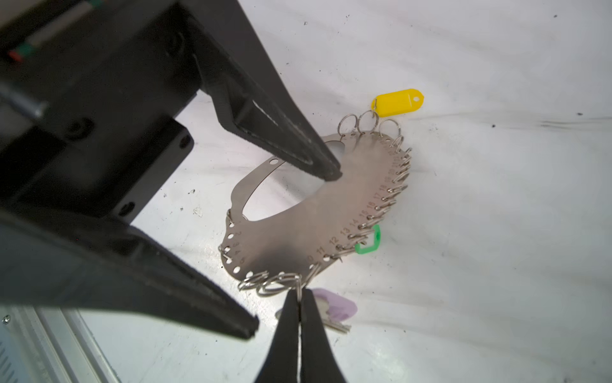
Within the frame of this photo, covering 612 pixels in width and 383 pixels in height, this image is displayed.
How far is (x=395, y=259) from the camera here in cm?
19.0

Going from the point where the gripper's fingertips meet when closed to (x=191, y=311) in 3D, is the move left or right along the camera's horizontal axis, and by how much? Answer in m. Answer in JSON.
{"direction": "left", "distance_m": 0.030}

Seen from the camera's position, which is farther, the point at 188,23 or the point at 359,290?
the point at 359,290

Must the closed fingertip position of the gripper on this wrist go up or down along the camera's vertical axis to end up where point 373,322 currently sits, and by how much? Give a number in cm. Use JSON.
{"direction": "down", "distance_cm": 6.4}

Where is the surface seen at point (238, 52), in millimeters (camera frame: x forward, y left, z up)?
(76, 21, 42)

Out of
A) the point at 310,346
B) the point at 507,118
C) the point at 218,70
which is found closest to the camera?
the point at 310,346

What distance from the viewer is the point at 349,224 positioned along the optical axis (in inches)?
5.29

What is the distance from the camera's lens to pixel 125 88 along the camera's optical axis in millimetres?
71

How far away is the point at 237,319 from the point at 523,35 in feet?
1.034

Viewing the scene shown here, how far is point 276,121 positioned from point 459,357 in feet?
0.717

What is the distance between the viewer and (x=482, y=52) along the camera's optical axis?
8.10 inches

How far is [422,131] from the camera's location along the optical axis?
0.205m

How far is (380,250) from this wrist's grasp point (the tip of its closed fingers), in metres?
0.125

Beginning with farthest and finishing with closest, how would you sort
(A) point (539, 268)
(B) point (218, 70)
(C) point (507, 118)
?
(C) point (507, 118) → (A) point (539, 268) → (B) point (218, 70)

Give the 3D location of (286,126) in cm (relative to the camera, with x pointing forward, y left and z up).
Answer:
(8.4, 0.5, 2.0)

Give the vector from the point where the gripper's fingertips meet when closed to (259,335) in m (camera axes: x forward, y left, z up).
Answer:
(0.108, 0.035, -0.087)

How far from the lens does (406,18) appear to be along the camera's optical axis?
0.755 ft

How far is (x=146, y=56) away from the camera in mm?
72

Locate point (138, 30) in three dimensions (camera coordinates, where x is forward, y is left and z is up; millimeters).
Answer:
(65, 49, 43)

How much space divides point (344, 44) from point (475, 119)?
0.493ft

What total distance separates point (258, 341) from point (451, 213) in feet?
0.679

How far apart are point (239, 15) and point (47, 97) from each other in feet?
0.198

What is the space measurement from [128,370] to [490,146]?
41.3 centimetres

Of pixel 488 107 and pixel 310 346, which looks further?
pixel 488 107

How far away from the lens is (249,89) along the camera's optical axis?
8.1 cm

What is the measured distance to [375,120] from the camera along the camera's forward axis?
0.712ft

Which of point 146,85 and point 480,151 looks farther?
point 480,151
